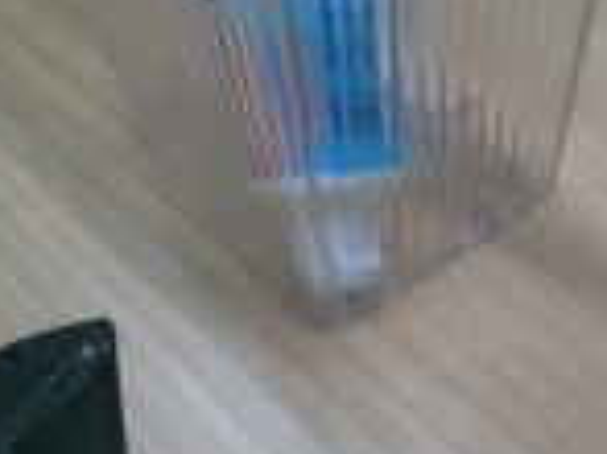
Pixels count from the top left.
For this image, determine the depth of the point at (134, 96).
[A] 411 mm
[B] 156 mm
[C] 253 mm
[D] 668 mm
C
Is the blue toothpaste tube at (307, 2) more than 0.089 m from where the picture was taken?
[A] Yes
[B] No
A
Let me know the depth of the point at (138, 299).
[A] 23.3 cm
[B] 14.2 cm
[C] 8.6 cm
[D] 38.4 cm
A
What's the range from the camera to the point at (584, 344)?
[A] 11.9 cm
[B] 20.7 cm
B
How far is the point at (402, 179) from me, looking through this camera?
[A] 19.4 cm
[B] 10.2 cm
A
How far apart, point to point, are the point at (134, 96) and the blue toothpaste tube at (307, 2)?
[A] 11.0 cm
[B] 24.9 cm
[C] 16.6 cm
A
